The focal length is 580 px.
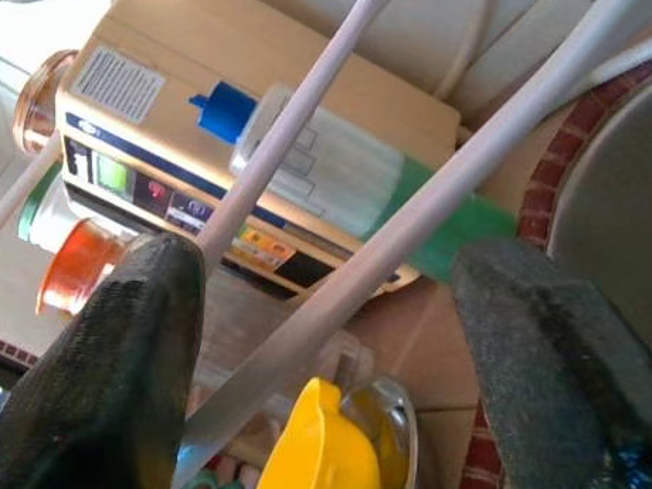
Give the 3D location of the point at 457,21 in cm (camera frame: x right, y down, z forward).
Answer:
(9.4, -16.1, 41.1)

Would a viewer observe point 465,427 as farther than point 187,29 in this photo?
No

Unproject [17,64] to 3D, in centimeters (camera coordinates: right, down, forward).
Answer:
(-38.1, -22.3, 66.8)

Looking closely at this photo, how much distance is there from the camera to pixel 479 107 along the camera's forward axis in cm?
47.3

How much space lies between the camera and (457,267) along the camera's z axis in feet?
0.32

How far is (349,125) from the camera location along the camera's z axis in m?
0.33

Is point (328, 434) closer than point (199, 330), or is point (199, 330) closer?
point (199, 330)

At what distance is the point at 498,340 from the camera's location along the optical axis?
83 mm

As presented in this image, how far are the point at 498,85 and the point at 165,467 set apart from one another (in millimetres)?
436

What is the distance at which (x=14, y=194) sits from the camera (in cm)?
42.5

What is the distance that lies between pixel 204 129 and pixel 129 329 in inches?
12.09

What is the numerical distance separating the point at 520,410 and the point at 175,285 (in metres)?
0.05

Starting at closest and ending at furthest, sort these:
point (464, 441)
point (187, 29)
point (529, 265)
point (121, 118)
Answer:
point (529, 265), point (464, 441), point (121, 118), point (187, 29)

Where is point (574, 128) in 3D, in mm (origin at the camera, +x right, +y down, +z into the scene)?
(148, -70, 346)

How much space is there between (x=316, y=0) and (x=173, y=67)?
139mm

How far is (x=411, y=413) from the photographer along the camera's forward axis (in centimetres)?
30.4

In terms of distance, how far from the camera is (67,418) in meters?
0.06

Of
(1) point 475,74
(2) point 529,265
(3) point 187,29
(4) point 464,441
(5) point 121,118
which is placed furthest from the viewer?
(1) point 475,74

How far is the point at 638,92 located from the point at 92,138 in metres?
0.33

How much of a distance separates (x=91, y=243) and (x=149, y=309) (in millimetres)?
360

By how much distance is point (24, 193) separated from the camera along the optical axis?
429 mm

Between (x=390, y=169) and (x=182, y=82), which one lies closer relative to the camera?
(x=390, y=169)

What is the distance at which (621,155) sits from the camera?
1.074ft
